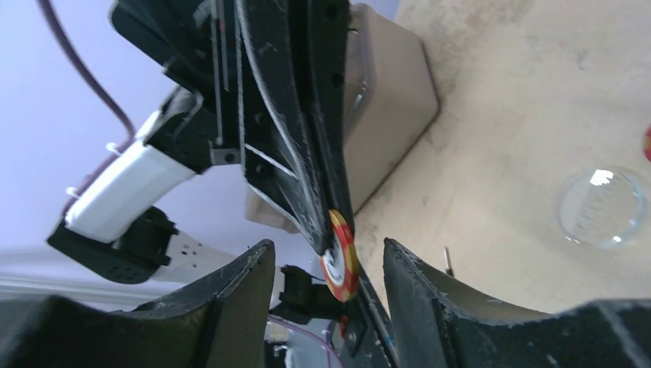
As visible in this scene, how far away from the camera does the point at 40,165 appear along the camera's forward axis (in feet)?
2.19

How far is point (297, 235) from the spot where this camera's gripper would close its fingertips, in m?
0.77

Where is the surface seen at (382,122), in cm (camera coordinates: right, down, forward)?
(6.9, -9.0, 45.3)

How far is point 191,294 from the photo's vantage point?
0.268 feet

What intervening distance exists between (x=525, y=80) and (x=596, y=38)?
0.07 m

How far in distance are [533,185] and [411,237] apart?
0.660 ft

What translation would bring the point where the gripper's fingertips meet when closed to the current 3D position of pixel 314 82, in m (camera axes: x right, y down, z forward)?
(-0.006, -0.076, 0.008)

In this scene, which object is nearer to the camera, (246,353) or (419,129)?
(246,353)

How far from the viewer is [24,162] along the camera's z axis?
65.9 cm

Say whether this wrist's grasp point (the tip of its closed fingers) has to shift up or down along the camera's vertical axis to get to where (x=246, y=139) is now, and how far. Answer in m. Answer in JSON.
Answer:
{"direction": "up", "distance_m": 0.053}

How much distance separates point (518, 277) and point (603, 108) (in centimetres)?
15.1

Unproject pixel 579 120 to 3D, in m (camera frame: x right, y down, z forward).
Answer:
(0.199, -0.055, 0.266)

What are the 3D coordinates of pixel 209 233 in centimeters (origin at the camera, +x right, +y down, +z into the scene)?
(-31.0, 11.4, 84.2)

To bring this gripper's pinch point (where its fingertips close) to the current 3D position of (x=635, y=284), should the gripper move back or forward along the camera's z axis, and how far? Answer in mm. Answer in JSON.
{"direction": "forward", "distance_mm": 62}

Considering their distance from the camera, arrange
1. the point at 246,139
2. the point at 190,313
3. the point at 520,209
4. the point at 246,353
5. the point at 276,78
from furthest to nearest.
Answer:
the point at 520,209
the point at 246,139
the point at 276,78
the point at 246,353
the point at 190,313

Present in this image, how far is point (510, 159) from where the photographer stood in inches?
12.82

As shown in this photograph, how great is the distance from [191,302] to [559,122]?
0.32 meters

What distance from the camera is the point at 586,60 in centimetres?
27.0

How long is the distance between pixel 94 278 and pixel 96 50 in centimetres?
51.8

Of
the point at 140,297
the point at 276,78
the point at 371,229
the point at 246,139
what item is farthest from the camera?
the point at 140,297

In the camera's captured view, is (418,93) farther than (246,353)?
Yes

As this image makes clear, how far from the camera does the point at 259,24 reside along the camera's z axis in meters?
0.14

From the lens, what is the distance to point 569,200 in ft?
0.86

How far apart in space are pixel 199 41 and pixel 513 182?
294 millimetres

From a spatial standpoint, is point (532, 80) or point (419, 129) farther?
point (419, 129)

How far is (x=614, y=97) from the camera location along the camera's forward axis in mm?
243

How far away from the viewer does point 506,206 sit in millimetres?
320
